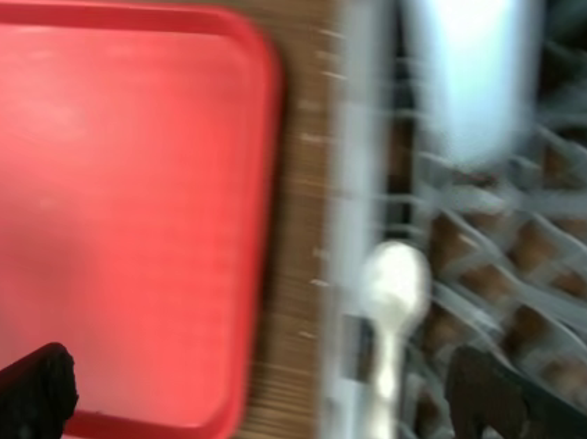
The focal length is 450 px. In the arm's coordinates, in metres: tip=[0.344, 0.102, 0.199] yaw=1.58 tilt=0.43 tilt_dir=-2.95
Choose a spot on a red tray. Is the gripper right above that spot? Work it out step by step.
Red tray: pixel (47, 127)
Spot straight below the gripper: (285, 252)
Gap right in the picture ~ -0.167 m
Gap up in the picture ~ 0.085 m
Picture right, in the arm's axes = (cos(yaw), sin(yaw)) = (cos(1.58), sin(1.58)) = (-0.009, 1.000)
Picture up, in the arm's axes = (-sin(yaw), cos(yaw)) = (-1.000, -0.009)
Move = gap right * picture right + gap up * picture up = -0.167 * (-0.009, 1.000) + 0.085 * (-1.000, -0.009) = (-0.083, -0.168) m
Goal = tip + move = (0.344, 0.102) + (-0.083, -0.168) = (0.261, -0.066) m
Distance to move = sqrt((-0.083)**2 + (-0.168)**2) = 0.187 m
Lined up (within 0.02 m)? 0.187 >= 0.02, so no
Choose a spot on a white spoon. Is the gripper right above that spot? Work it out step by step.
White spoon: pixel (397, 271)
Spot straight below the gripper: (285, 252)
Gap right in the picture ~ 0.064 m
Gap up in the picture ~ -0.005 m
Picture right, in the arm's axes = (cos(yaw), sin(yaw)) = (cos(1.58), sin(1.58)) = (-0.009, 1.000)
Picture up, in the arm's axes = (-sin(yaw), cos(yaw)) = (-1.000, -0.009)
Move = gap right * picture right + gap up * picture up = 0.064 * (-0.009, 1.000) + (-0.005) * (-1.000, -0.009) = (0.004, 0.064) m
Goal = tip + move = (0.344, 0.102) + (0.004, 0.064) = (0.348, 0.166) m
Distance to move = sqrt(0.004**2 + 0.064**2) = 0.064 m
Lined up (within 0.02 m)? 0.064 >= 0.02, so no
